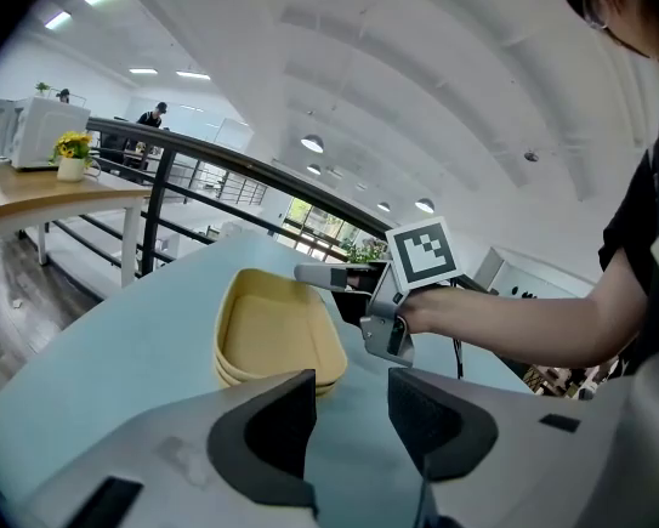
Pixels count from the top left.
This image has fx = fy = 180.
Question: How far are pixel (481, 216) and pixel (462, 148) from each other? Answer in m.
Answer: roughly 1.778 m

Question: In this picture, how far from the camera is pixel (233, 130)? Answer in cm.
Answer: Close to 412.9 cm.

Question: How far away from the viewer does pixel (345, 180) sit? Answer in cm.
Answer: 618.3 cm.

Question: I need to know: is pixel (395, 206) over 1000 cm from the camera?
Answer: No

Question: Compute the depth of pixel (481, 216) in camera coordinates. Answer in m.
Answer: Somewhere near 3.690 m.

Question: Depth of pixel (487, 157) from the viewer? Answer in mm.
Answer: It's roughly 2701 mm from the lens.

